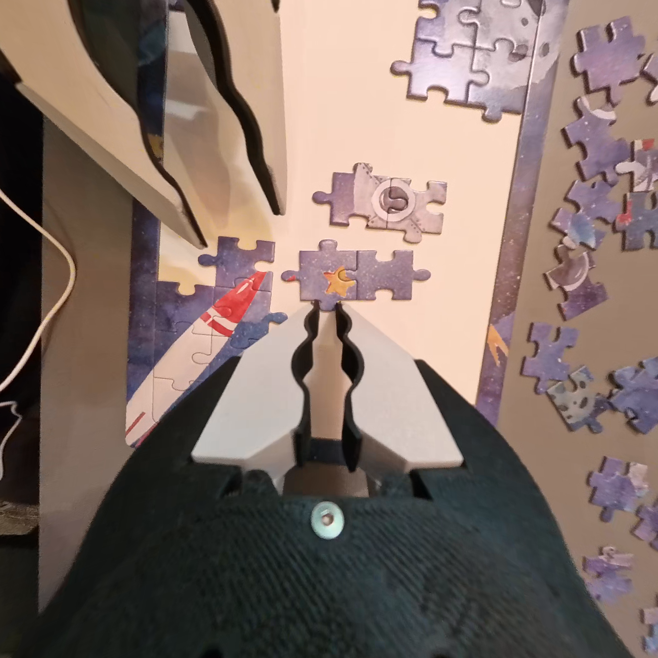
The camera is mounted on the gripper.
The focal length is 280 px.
Prompt: Which is nearer to the camera, would you say: the surface at <321, 205> or the surface at <88, 572>? Use a full sentence.
Response: Looking at the surface at <321, 205> and the surface at <88, 572>, the camera sits closer to the surface at <88, 572>.

Prompt: I'd like the distance from the camera to the surface at <18, 628>. No need to be exact. Use a full sentence.
Response: The surface at <18, 628> lies at roughly 0.22 m from the camera.

Prompt: distance from camera to the surface at <436, 143>? No need to be exact. Use a full sentence.
Response: In this image, the depth of the surface at <436, 143> is roughly 0.15 m.

Prompt: I want to know how far the surface at <222, 342> is from the camera. No need to be exact. Use a full sentence.
Response: The surface at <222, 342> lies at roughly 0.16 m from the camera.

Prompt: The surface at <367, 522> closer than the surface at <339, 42>? Yes or no?
Response: Yes

Prompt: So how far is the surface at <339, 42> from the surface at <436, 143>? No need to be exact. Use a full sentence.
Response: A straight line from the surface at <339, 42> to the surface at <436, 143> would be 0.07 m long.

